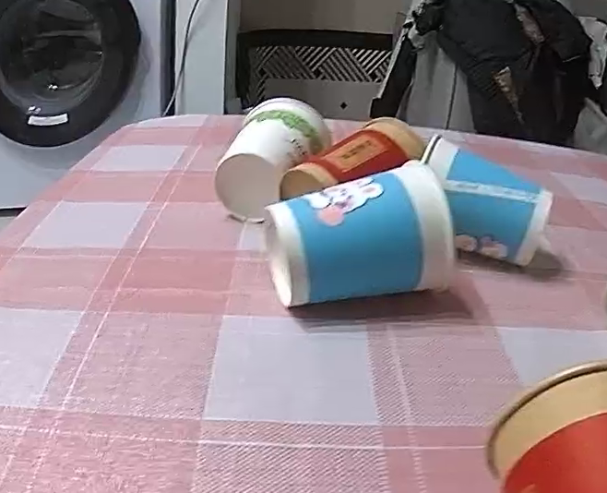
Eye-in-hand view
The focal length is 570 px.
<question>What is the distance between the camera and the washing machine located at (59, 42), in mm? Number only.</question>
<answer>1427</answer>
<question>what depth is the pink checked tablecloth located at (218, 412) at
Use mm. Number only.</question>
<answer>227</answer>
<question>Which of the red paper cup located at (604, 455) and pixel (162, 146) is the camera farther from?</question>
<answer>pixel (162, 146)</answer>
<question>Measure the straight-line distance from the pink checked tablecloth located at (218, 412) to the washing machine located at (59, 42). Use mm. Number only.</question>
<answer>1516</answer>
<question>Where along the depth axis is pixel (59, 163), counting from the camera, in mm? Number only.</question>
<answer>1446</answer>
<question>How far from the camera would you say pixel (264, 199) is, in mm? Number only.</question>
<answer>380</answer>
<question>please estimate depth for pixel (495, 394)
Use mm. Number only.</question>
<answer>242</answer>
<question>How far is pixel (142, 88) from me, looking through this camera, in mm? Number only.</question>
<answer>1381</answer>
